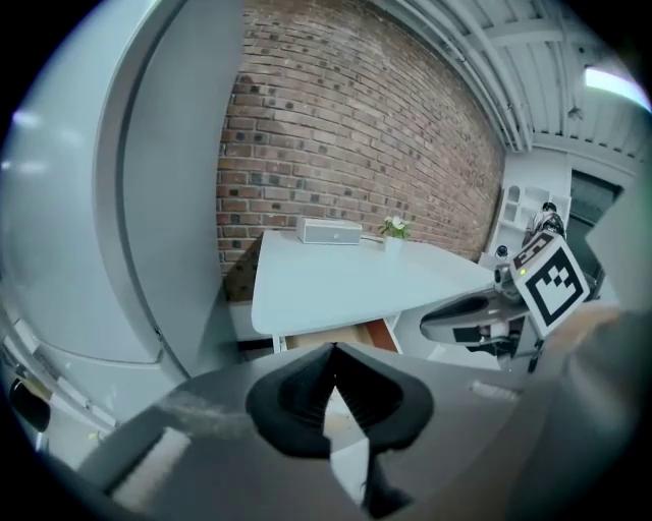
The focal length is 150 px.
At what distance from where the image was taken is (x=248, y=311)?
77.5 centimetres

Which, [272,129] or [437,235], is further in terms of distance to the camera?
[437,235]

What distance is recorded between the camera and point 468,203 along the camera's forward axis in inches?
47.16

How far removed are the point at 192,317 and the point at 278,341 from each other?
0.237 m

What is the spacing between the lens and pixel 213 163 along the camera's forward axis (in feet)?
1.305

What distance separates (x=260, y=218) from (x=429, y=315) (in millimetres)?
702

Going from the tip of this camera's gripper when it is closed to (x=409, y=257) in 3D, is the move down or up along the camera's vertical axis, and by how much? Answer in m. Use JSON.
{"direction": "up", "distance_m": 0.077}

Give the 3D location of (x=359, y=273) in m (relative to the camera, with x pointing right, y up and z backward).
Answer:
(0.075, -0.025, -0.384)

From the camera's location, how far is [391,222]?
0.559 m

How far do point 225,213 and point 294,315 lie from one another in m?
0.619

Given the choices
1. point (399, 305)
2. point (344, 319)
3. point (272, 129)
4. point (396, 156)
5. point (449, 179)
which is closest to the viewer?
point (344, 319)

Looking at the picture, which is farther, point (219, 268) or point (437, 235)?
point (437, 235)

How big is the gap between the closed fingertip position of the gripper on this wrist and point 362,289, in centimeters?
21.1

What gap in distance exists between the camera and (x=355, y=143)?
2.135 ft

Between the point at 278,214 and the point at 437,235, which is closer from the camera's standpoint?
the point at 278,214

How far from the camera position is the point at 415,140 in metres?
0.744

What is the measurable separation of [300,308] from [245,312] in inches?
28.18

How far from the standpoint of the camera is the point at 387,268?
1.482 feet

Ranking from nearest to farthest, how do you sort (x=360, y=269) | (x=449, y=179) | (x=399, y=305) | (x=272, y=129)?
(x=399, y=305) < (x=360, y=269) < (x=272, y=129) < (x=449, y=179)

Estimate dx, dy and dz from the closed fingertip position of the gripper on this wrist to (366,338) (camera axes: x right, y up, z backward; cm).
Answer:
(10.9, -18.7, -34.7)

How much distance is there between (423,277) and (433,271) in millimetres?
120

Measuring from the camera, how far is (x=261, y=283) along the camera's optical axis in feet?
0.889

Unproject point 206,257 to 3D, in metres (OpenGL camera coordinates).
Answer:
(-0.403, 0.018, -0.425)

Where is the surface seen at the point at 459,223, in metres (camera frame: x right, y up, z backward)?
(1.318, 0.408, -1.255)

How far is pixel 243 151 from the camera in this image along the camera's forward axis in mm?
504

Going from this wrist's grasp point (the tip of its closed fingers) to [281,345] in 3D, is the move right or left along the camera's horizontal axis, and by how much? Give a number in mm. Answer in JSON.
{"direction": "left", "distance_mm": 107}

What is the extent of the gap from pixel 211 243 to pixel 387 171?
3.069 feet
